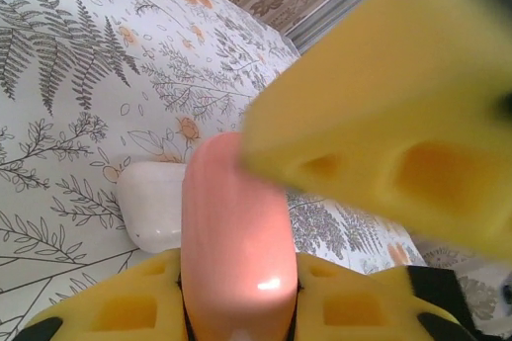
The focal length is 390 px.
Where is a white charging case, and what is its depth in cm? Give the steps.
Location: (147, 186)
Endpoints: (146, 251), (152, 162)
Size in pixels = sqrt((152 - 146)^2 + (251 - 162)^2) = 89 px
Physical size: about 4.1 cm
Depth = focal length * physical size / size in pixels = 390 * 4.1 / 89 = 18.0 cm
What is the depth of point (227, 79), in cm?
37.3
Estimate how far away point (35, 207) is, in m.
0.150
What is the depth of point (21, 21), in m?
0.199
